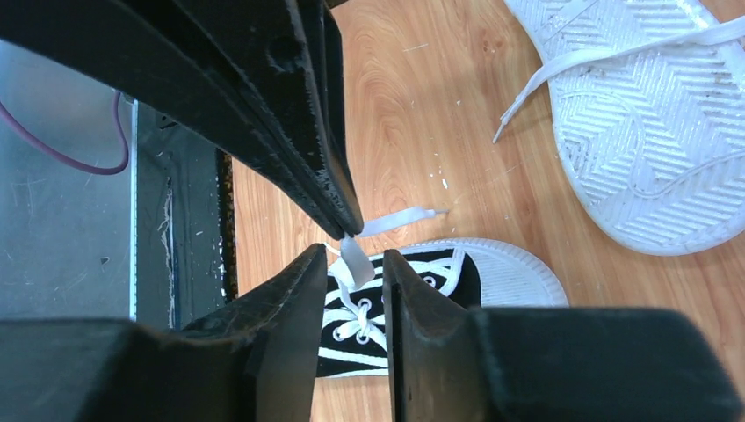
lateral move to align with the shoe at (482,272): 8 centimeters to the right
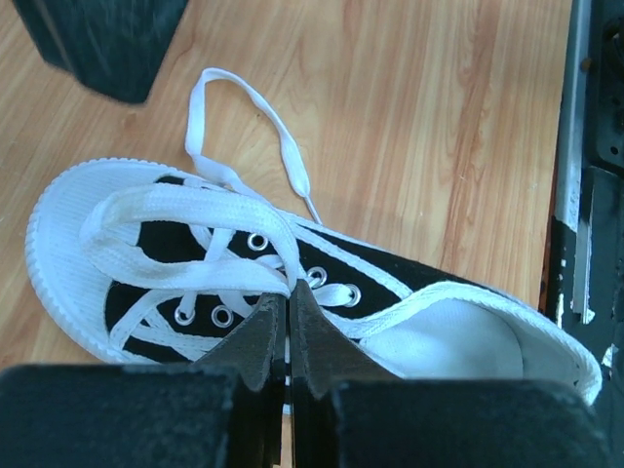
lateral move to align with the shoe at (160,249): 5 centimeters to the left
